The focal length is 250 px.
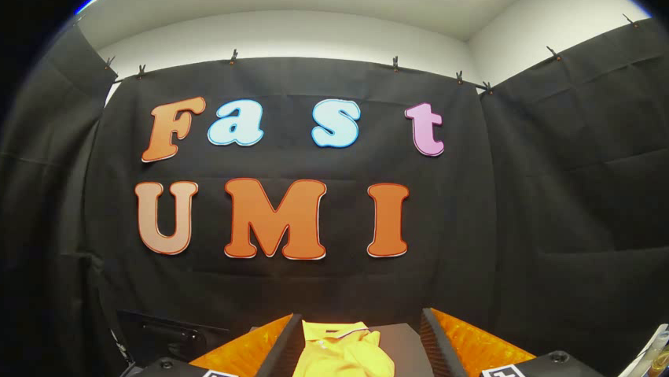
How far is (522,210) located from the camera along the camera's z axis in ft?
3.02

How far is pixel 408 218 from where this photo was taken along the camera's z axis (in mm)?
997

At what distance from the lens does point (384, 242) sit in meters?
0.96

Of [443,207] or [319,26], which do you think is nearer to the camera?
[443,207]

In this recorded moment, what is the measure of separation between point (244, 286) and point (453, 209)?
95.8 centimetres

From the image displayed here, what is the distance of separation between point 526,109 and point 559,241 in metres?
0.74

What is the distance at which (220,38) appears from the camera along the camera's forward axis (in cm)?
141.3

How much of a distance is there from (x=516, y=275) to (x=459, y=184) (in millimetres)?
574

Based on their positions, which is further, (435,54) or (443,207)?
(435,54)

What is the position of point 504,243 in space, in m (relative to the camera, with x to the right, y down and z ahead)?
(0.809, 0.292, 0.988)

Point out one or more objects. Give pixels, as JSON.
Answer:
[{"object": "folded yellow shirt", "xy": [340, 368]}]

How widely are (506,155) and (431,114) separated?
451 millimetres

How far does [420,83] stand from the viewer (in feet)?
3.90

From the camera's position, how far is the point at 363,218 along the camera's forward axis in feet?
3.20

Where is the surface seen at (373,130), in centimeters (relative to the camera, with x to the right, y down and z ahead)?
(16.3, -29.4, 107.5)

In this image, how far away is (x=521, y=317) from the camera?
762mm

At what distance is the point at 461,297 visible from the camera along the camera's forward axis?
940mm
